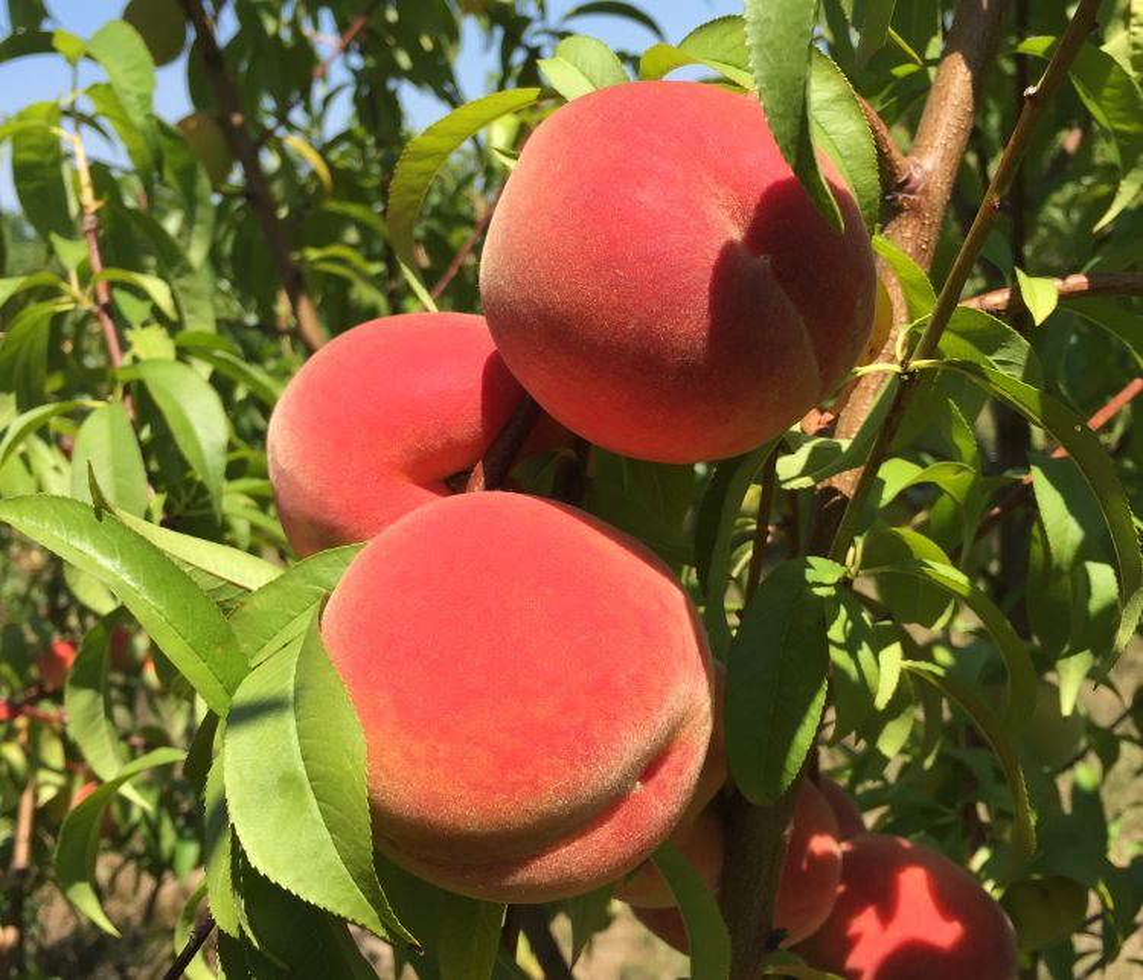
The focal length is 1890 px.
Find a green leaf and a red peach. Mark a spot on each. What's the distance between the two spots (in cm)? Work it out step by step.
Green leaf: at (305, 785), depth ≈ 36.4 cm
Red peach: at (520, 694), depth ≈ 37.4 cm
Offset across the image ≈ 4.4 cm
Depth offset = 37.4 - 36.4 = 1.0 cm
Straight-line distance = sqrt(offset across the image^2 + depth offset^2) = sqrt(4.4^2 + 1.0^2) = 4.5 cm
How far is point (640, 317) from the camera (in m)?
0.390
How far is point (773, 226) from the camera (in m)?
0.396
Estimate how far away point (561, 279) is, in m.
0.396
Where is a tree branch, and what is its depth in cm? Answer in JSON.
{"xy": [93, 250], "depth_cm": 70.0}
